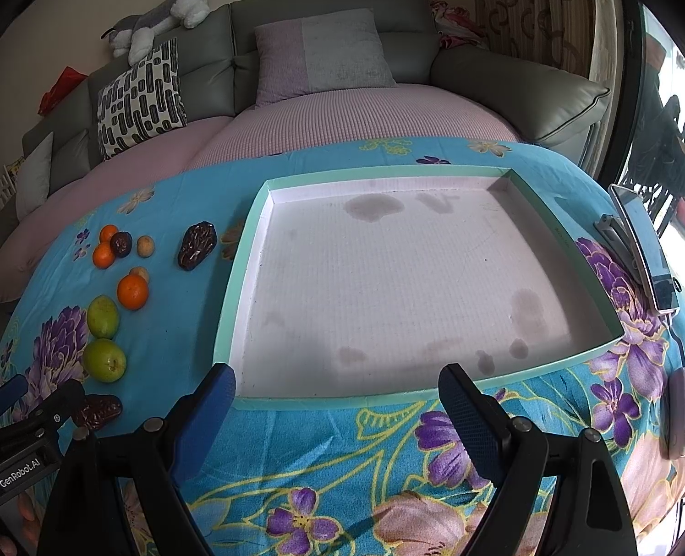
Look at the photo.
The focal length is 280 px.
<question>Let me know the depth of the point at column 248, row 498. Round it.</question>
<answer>12cm</answer>
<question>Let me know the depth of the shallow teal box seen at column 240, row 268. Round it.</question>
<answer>21cm</answer>
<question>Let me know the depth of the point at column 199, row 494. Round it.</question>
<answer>12cm</answer>
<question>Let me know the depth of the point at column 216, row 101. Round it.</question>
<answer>79cm</answer>
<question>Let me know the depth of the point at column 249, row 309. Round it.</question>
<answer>21cm</answer>
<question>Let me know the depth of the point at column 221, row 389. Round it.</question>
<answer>9cm</answer>
